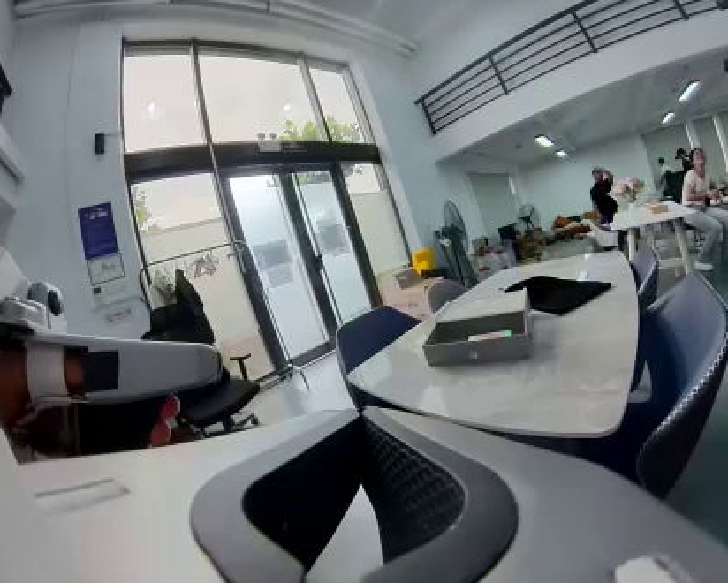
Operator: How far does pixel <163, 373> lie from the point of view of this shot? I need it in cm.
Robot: 11.7 cm or so.
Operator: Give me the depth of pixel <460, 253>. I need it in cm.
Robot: Close to 361.4 cm.
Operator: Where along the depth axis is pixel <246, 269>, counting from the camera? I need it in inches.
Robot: Roughly 105.0 in.
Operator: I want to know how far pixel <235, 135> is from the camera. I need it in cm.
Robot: It's roughly 263.6 cm from the lens.
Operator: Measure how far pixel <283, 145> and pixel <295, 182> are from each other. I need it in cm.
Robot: Approximately 48.9 cm.
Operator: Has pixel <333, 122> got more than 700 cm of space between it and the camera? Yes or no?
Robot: No.
